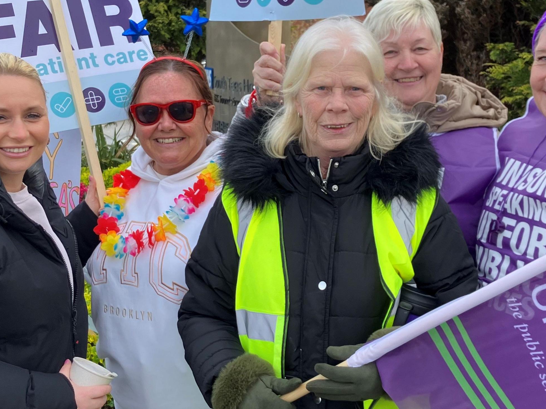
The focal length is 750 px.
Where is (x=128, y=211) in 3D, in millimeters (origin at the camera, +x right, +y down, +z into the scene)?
(-480, 22, 2520)

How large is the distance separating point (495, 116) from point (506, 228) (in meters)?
0.49

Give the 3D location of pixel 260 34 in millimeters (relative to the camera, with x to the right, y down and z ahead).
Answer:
(-86, -1172, 5169)

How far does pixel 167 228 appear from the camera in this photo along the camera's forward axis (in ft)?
7.83

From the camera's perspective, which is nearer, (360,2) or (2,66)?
(2,66)

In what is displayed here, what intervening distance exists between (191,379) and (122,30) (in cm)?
155

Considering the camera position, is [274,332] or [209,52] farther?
[209,52]

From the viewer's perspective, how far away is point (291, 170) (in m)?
1.99

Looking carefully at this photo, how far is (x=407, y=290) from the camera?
1914 millimetres

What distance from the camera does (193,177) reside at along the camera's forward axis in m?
2.48

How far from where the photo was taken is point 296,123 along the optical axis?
205 centimetres

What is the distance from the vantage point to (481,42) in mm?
5016

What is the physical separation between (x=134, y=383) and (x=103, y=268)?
0.39m

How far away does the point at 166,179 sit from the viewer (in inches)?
98.7

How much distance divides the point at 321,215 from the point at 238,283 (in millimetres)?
284

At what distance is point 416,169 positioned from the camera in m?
1.91

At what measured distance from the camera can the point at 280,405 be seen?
1.79 meters

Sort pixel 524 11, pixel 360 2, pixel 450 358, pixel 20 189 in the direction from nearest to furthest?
pixel 450 358 < pixel 20 189 < pixel 360 2 < pixel 524 11

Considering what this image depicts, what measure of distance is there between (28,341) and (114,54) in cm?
155

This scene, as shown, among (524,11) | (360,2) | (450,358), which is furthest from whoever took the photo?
(524,11)

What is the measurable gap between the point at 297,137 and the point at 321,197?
7.9 inches

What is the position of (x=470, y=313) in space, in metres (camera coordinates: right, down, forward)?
(0.47, 0.26, 1.78)

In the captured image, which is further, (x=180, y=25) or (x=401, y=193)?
(x=180, y=25)
